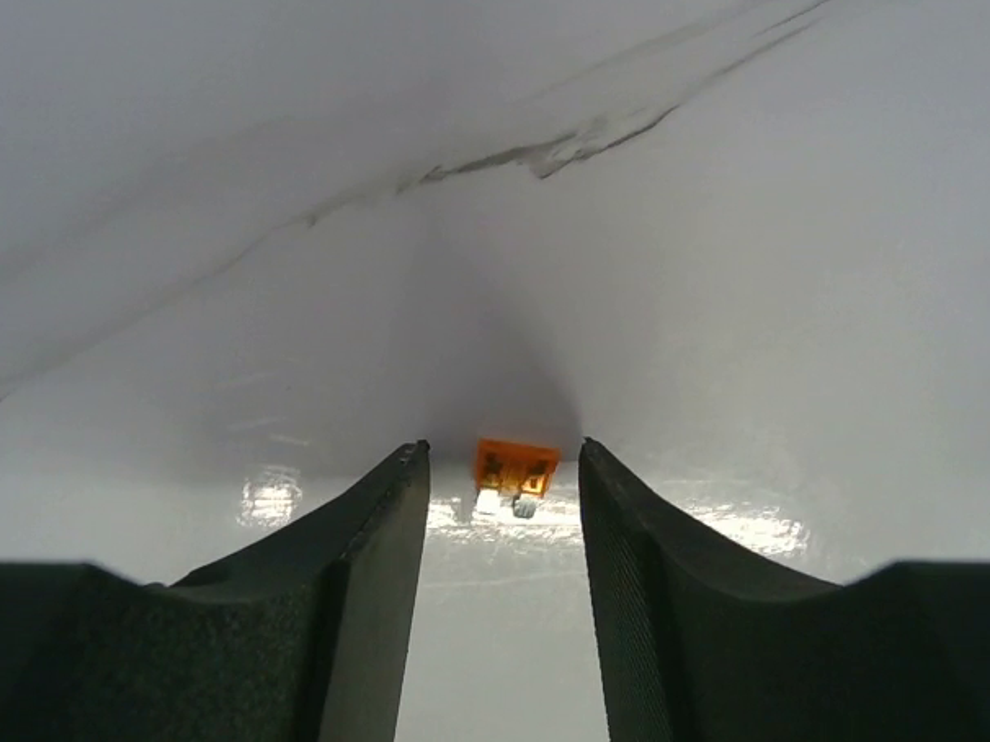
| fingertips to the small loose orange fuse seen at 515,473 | 12 millimeters |
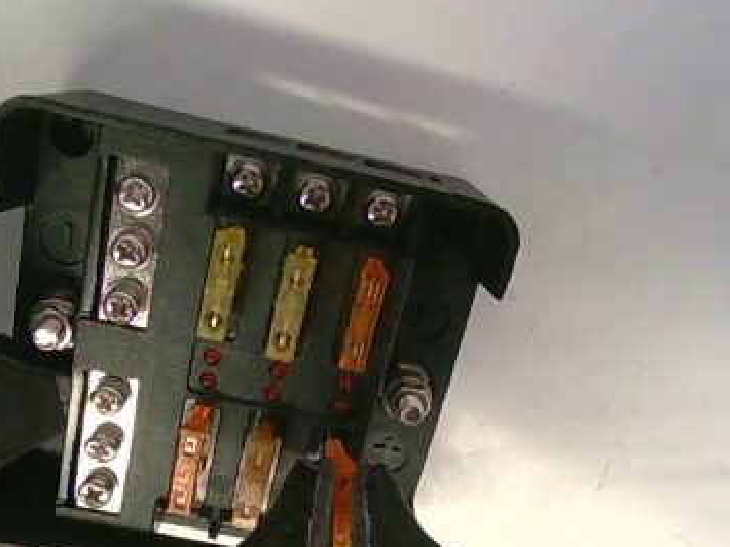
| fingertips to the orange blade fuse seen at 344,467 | 9 millimeters |
